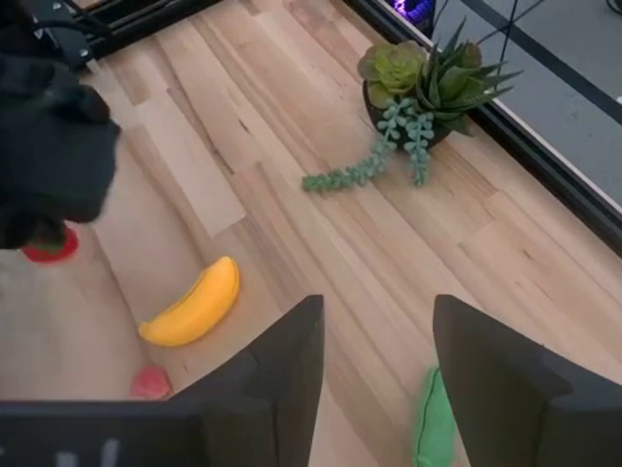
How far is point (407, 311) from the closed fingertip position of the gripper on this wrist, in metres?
0.26

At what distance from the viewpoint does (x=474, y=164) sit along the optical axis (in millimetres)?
411

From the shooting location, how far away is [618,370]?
0.31 meters

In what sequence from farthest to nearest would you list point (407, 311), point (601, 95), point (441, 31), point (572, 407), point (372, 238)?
1. point (441, 31)
2. point (601, 95)
3. point (372, 238)
4. point (407, 311)
5. point (572, 407)

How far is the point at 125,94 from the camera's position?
1.686 ft

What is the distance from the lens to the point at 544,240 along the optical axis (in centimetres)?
36.7

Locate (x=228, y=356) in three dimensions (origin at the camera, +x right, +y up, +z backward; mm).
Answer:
(-69, -104, -361)

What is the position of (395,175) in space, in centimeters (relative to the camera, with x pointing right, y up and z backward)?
(8.6, 5.8, -41.7)

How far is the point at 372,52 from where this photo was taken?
38.9 centimetres

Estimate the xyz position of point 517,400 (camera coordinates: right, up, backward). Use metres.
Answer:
(0.033, -0.026, -0.063)

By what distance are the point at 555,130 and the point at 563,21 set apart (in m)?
0.58

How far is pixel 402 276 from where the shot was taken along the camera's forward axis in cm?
37.1

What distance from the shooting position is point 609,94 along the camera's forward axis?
1.45 metres

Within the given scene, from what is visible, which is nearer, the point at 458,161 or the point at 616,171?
the point at 458,161

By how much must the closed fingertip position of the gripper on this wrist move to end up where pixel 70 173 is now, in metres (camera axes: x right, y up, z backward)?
(-0.147, 0.051, -0.125)

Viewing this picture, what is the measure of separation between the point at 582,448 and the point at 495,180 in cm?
38.9

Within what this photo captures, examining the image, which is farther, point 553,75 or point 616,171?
point 553,75

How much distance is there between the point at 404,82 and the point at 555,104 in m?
1.41

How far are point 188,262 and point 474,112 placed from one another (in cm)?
32.6

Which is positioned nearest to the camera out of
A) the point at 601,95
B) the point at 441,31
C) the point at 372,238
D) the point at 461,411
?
the point at 461,411

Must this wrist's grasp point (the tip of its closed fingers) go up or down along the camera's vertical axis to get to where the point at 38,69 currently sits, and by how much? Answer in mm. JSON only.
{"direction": "up", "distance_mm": 120}

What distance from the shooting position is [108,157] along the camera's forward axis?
0.800 feet

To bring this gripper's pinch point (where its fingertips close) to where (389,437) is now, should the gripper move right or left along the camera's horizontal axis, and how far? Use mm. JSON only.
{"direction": "right", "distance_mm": 41}

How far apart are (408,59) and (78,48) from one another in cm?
39.4

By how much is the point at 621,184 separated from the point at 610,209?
1216 mm

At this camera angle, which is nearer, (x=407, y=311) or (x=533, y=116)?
(x=407, y=311)

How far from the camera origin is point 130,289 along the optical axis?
1.314ft
